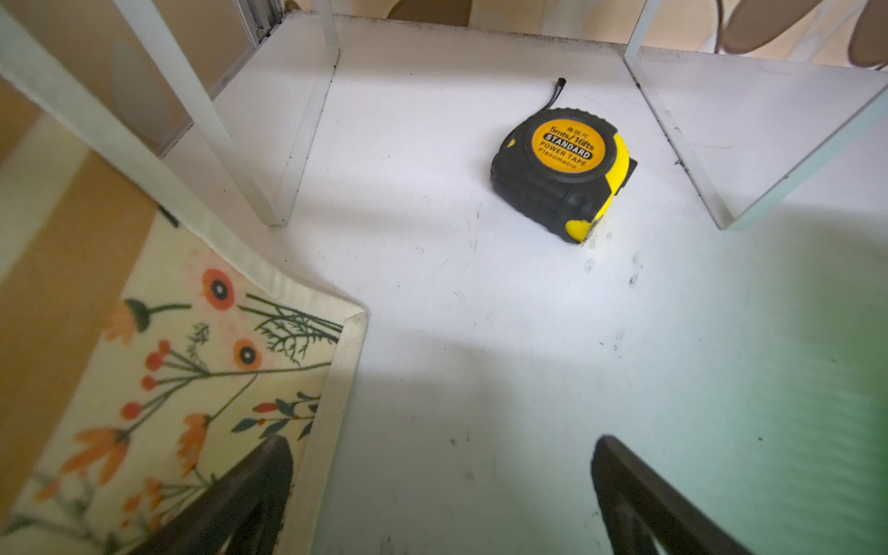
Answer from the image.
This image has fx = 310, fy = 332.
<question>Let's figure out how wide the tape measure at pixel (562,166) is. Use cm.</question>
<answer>7.2</answer>
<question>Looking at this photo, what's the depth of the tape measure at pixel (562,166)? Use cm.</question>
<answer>17.3</answer>
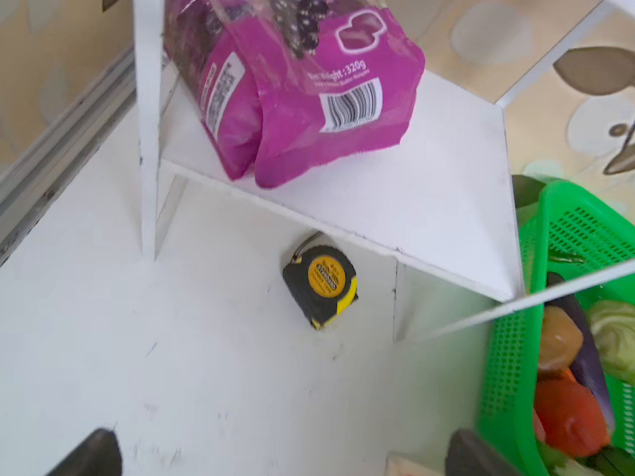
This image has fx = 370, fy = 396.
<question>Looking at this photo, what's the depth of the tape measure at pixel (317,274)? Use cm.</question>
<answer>37.7</answer>
